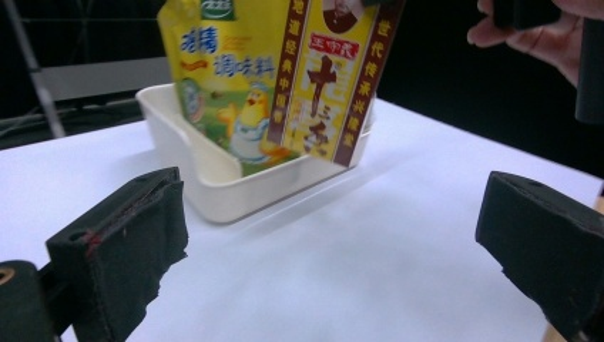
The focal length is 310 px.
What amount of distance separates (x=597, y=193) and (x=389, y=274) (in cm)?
34.4

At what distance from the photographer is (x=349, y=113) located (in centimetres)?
18.4

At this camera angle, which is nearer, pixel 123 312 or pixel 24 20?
pixel 123 312

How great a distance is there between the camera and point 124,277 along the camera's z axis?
6.3cm

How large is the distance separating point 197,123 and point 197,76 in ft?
0.15

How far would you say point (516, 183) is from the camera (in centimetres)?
8.1

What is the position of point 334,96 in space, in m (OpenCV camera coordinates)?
(0.020, -0.044, 0.183)

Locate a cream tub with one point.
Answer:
(214, 177)

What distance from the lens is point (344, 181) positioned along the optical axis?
36.0 cm

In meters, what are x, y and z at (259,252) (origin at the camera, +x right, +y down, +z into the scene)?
(-0.034, 0.069, 0.258)

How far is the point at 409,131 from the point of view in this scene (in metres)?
0.50

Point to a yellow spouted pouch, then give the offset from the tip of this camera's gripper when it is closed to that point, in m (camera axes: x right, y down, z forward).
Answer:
(224, 79), offset (-0.079, -0.089, 0.166)

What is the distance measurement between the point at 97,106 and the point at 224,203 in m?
2.08

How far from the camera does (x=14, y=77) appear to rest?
1544 mm

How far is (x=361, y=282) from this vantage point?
242 mm

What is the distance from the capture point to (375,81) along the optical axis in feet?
0.56

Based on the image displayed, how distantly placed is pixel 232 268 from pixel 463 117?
0.70 metres

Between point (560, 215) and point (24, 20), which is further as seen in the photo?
point (24, 20)

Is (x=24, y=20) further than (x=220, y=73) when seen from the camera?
Yes
